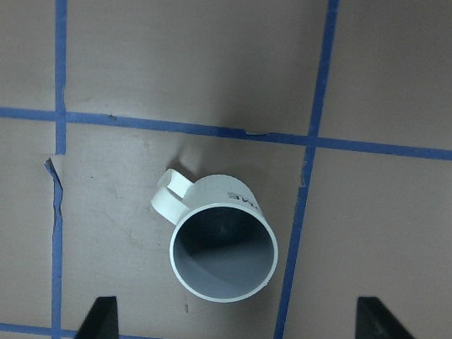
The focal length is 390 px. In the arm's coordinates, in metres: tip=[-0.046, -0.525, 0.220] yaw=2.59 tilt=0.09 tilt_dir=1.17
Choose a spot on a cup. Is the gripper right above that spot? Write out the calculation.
Cup: pixel (223, 244)
Going straight down, the gripper lands at: (218, 204)
Offset right in the picture ≈ 0.008 m
Offset up in the picture ≈ -0.067 m
Picture right, in the arm's axes = (cos(yaw), sin(yaw)) = (cos(2.59), sin(2.59)) = (-0.852, 0.524)
Picture up, in the arm's axes = (-sin(yaw), cos(yaw)) = (-0.524, -0.852)
Move = offset right × picture right + offset up × picture up = 0.008 × (-0.852, 0.524) + (-0.067) × (-0.524, -0.852) = (0.028, 0.061) m
Goal = tip + move = (-0.046, -0.525) + (0.028, 0.061) = (-0.018, -0.464) m
Distance to move = √(0.028² + 0.061²) = 0.067 m
Lined up (within 0.02 m)? 0.067 ≥ 0.02, so no
